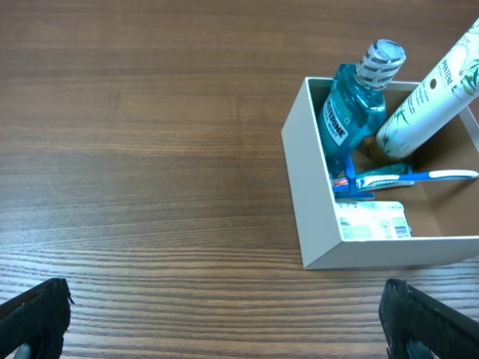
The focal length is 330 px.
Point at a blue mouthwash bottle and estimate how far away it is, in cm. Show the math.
Pixel: (351, 118)
Edges: (329, 95), (386, 118)
Apparent size = sqrt((386 - 329)^2 + (118 - 95)^2) = 61 px
Real size ≈ 6.2 cm
Distance = focal length * real size / apparent size = 330 * 6.2 / 61 = 33.5 cm
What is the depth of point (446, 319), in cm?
6.8
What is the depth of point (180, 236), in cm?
35.6
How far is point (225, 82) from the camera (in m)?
0.473
